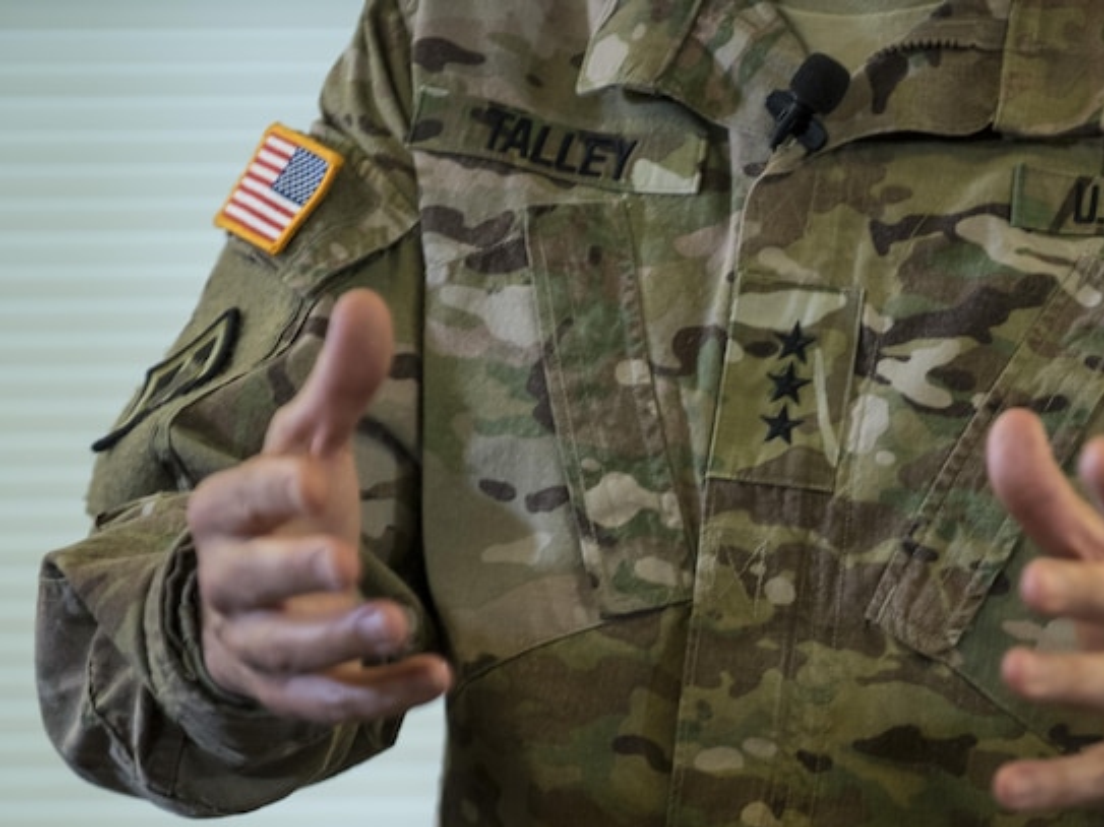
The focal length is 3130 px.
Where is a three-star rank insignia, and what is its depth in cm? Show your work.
Position in the image: (785, 385)
Edges: (767, 482), (802, 289)
Size in pixels = sqrt((802 - 767)^2 + (482 - 289)^2) = 196 px
Actual size ≈ 7.5 cm
Depth = focal length * actual size / size in pixels = 3130 * 7.5 / 196 = 119.8 cm
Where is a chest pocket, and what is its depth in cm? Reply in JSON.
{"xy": [1080, 401], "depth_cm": 118.4}
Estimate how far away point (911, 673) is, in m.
1.174
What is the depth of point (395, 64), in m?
1.257
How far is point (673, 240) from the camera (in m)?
1.220
